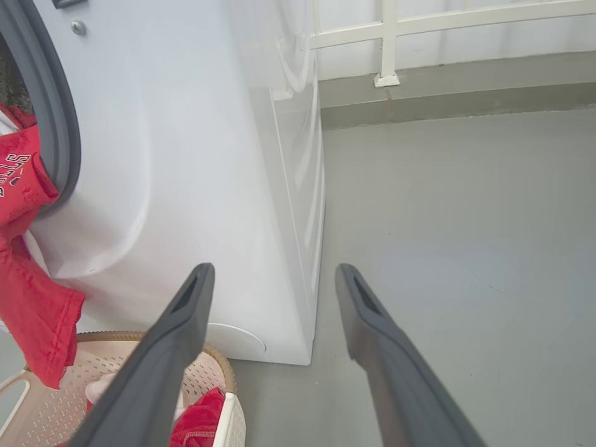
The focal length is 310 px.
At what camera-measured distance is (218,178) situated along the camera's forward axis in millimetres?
208

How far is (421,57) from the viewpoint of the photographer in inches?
39.48

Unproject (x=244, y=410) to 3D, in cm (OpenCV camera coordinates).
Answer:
(-6.9, 24.4, 38.7)

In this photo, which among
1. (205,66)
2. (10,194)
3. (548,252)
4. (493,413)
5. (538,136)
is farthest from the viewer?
(538,136)

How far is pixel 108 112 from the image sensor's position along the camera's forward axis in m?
0.199

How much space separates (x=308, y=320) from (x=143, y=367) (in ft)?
1.059

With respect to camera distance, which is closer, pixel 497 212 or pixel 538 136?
pixel 497 212

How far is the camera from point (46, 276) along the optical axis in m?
0.296

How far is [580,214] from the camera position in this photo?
581 millimetres

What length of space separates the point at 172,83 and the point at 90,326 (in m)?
0.402

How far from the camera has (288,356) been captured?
38.0 centimetres

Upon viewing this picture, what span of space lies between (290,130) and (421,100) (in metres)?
0.738

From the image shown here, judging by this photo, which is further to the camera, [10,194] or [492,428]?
[492,428]

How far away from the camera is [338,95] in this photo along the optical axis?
3.081ft

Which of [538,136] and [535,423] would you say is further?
[538,136]

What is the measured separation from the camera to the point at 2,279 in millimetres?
270

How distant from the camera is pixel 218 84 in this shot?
0.542ft

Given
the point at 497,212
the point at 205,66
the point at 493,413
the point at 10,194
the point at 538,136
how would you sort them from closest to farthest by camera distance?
the point at 205,66 < the point at 10,194 < the point at 493,413 < the point at 497,212 < the point at 538,136

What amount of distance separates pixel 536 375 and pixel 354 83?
88.1cm

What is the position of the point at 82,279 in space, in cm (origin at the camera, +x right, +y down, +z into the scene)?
(-24.8, 6.5, 32.2)

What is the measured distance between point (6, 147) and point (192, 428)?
36.7cm

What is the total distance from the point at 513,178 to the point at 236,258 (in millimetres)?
673

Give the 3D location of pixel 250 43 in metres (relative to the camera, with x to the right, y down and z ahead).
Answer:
(-0.027, -0.104, 0.172)
